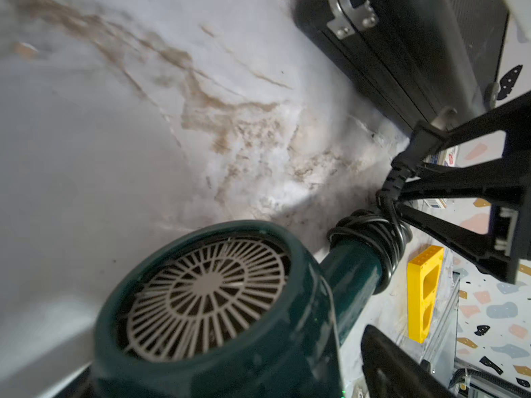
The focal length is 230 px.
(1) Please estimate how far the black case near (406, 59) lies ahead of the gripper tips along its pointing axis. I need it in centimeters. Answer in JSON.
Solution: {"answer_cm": 9.4}
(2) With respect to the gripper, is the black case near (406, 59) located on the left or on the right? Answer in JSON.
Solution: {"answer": "right"}
